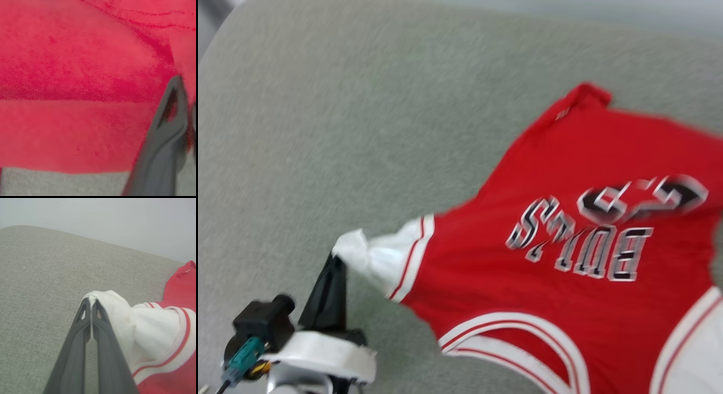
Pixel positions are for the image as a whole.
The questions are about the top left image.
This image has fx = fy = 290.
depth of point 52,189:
19 centimeters
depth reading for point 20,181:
19 centimeters
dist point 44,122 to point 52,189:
4 centimeters
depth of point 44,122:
17 centimeters
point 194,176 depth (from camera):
16 centimeters
